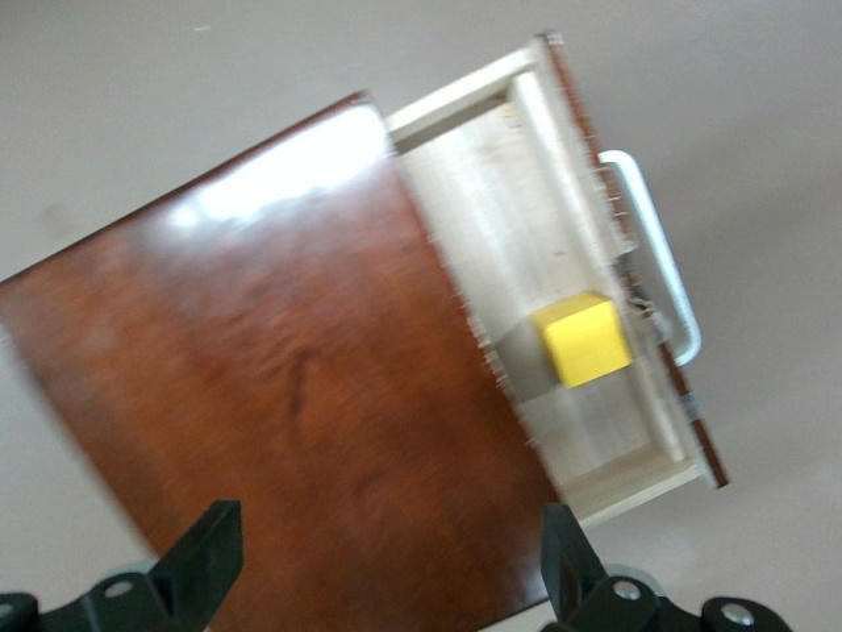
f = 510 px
<question>Would a rightward sideways sweep of the gripper, in the camera's view, be the direction that could clip the handle?</question>
<answer>Yes</answer>
<question>Which border of the image, left or right, is farther from the handle?</question>
<answer>Left</answer>
